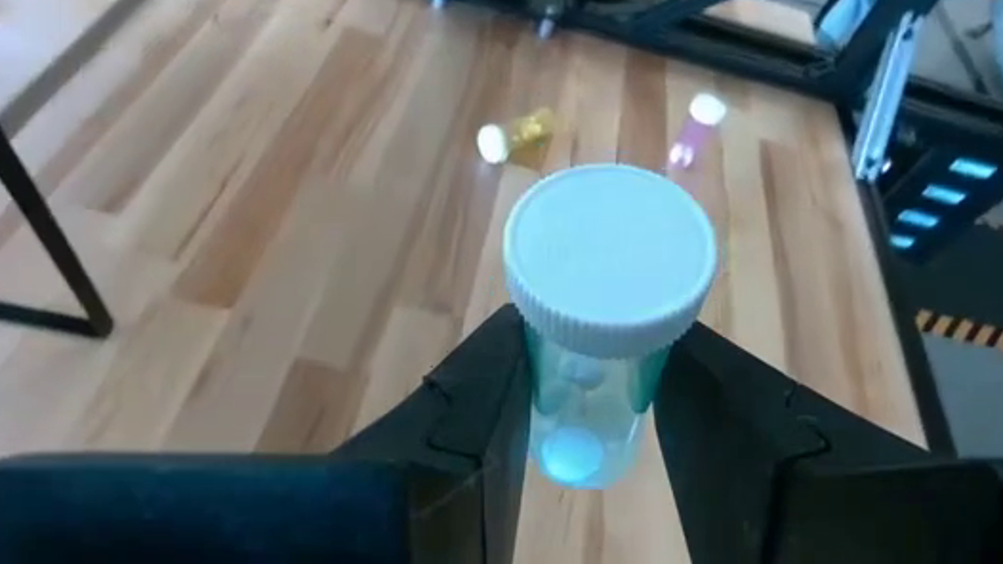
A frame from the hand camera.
Prompt: Before the grasp: does the white cap near x=609, y=248 fit within a 1.4 centimetres grip aperture? True or false?
Response: false

Prompt: depth from camera for the white cap near x=609, y=248
Give it in centimetres. Leave out the unit.
Response: 7.7

